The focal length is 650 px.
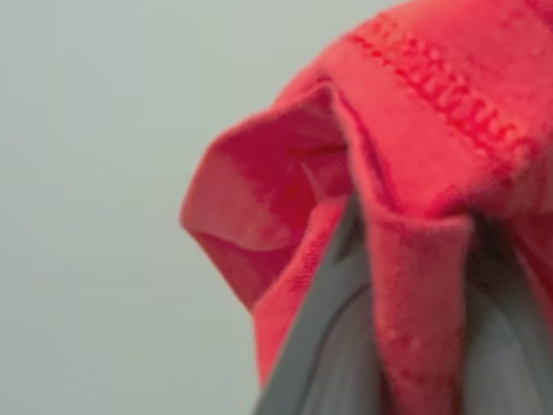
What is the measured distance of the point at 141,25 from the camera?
0.488 m

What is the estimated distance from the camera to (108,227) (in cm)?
49.5

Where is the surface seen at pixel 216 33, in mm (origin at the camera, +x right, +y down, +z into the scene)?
(-47, -139, 513)

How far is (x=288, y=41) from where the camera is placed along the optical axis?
54.0cm

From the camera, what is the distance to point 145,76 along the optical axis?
494 millimetres

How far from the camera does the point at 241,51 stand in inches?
20.63

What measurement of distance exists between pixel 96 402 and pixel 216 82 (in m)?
0.250

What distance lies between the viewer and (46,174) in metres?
0.475

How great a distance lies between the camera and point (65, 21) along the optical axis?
46.6 cm

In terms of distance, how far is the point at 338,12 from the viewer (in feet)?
1.833

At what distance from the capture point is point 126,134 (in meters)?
0.493

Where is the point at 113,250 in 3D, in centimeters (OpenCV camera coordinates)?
(-11.4, 2.9, 49.8)

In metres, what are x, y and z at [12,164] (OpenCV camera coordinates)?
(-0.173, -0.031, 0.464)
